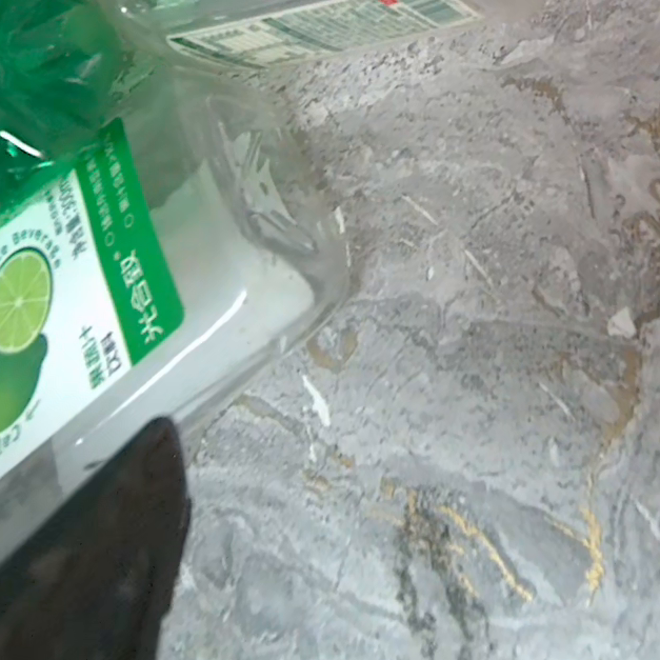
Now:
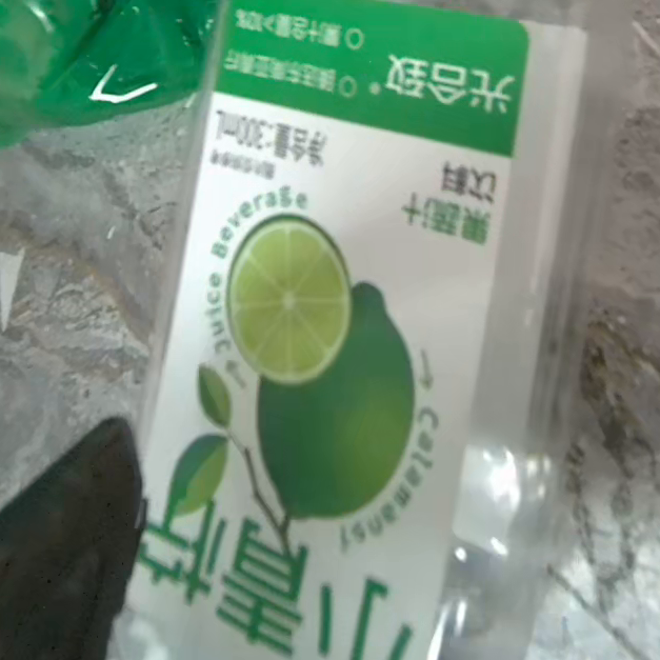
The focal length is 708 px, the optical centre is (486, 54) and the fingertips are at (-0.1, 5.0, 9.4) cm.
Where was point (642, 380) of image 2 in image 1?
[478, 552]
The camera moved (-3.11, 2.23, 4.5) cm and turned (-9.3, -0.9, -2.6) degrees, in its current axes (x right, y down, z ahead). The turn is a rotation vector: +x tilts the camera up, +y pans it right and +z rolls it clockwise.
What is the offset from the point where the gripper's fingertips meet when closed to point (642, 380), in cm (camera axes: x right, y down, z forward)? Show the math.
Match in image 1: (478, 552)
Lens distortion: small
Without the rotation = (478, 552) rotated by (9.3, 0.9, 2.6) degrees = (471, 396)
Parallax in x = 471 - 642 = -171 px
Pixels from centre = 471 - 486 = -15 px
Depth = (focal length * move right - pixels from centre * move ahead) / parallax = (708 * (-3.11) - (-15) * 4.5) / (-171) = (-2201.88 - (-67.5)) / (-171) = -2134.38 / (-171) = 12.5 cm
Right of the camera ~ 2.8 cm
Down from the camera ~ 5.4 cm
From the fingertips = (right, down, depth) - fingertips = (2.8, 5.4, 12.5) - (-0.1, 5.0, 9.4) = (2.9, 0.4, 3.1) cm
Between the fingers? no
